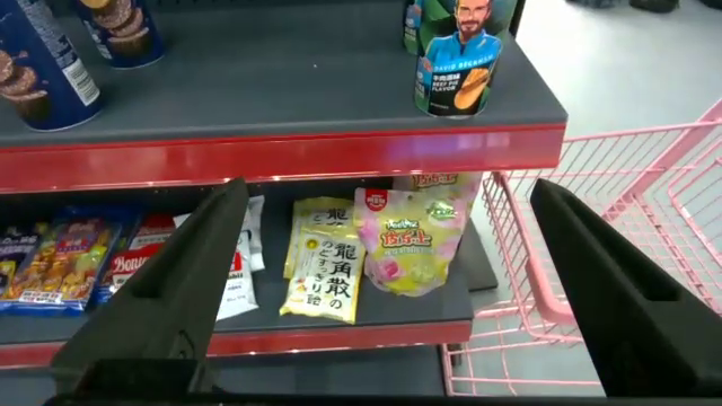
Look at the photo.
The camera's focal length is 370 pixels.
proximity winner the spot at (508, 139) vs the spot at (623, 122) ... the spot at (508, 139)
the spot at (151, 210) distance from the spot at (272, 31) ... 20.6 inches
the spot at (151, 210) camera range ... 31.7 inches
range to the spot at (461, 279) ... 26.9 inches
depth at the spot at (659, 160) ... 27.2 inches
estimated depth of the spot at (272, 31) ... 18.7 inches
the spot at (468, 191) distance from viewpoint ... 27.0 inches
